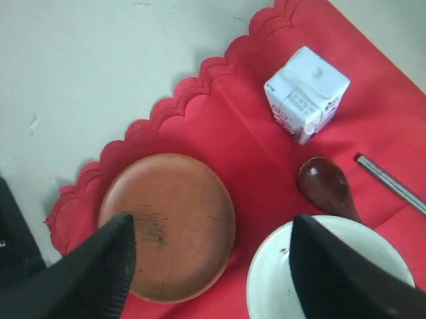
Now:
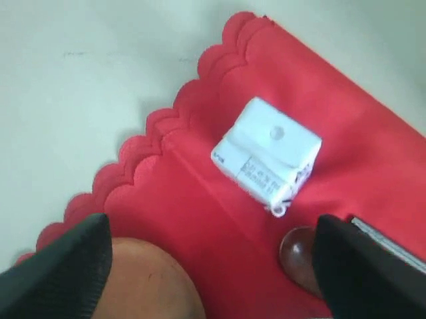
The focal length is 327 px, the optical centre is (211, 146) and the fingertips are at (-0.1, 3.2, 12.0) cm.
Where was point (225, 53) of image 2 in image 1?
[275, 15]
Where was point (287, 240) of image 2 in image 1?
[306, 165]
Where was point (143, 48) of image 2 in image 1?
[202, 5]
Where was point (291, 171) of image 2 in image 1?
[324, 101]
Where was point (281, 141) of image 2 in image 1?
[319, 79]
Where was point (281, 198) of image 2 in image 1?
[313, 120]
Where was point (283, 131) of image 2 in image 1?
[322, 72]
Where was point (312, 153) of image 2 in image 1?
[341, 89]
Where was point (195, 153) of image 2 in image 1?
[239, 95]
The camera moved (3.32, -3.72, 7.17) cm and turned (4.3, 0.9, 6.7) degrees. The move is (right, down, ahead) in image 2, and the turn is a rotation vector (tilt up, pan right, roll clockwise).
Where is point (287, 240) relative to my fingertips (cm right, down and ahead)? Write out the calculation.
Match in image 1: (306, 165)
Lens distortion: small
With the camera's turn undone = (306, 165) rotated by (-4.3, -0.9, -6.7) degrees = (304, 179)
Disparity in y = 179 - 240 = -61 px
Pixels from centre = 179 - 146 = 33 px
Depth = (focal length × move down - pixels from centre × move ahead) / disparity = (327 × (-3.72) - 33 × 7.17) / (-61) = (-1216.44 - 236.61) / (-61) = -1453.05 / (-61) = 23.8 cm
Right of the camera = (x - centre x) × depth / focal length = (287 - 211) × 23.8 / 327 = 5.5 cm
Down from the camera = (y - centre y) × depth / focal length = (240 - 146) × 23.8 / 327 = 6.8 cm
Offset = (right, down, depth) - fingertips = (5.5, 6.8, 23.8) - (-0.1, 3.2, 12.0) = (5.6, 3.6, 11.8) cm
Is that point where the fingertips would close? no
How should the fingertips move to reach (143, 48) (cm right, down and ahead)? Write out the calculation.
Match in image 1: (202, 5)
Lens distortion: small
With the camera's turn undone = (202, 5) rotated by (-4.3, -0.9, -6.7) degrees = (183, 35)
Disparity in x = 183 - 143 = 40 px
Pixels from centre = 183 - 211 = -28 px
Depth = (focal length × move right - pixels from centre × move ahead) / disparity = (327 × 3.32 - (-28) × 7.17) / 40 = (1085.64 - (-200.76)) / 40 = 1286.4 / 40 = 32.2 cm
Right of the camera ≈ -6.7 cm
Down from the camera ≈ -9.5 cm
Offset = (right, down, depth) - fingertips = (-6.7, -9.5, 32.2) - (-0.1, 3.2, 12.0) = (-6.6, -12.7, 20.2) cm
Is that point where the fingertips would close? no
